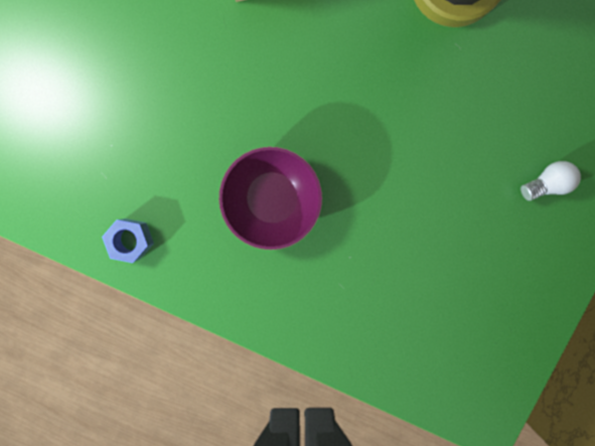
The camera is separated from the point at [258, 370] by 54.8 inches.
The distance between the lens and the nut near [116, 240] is 17.2 inches.
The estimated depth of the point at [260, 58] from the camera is 17.1 inches.
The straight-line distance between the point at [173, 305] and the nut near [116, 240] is 3.5 inches.
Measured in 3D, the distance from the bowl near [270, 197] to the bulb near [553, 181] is 10.7 inches.
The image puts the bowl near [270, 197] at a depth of 17.3 inches.
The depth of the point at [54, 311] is 54.2 inches.
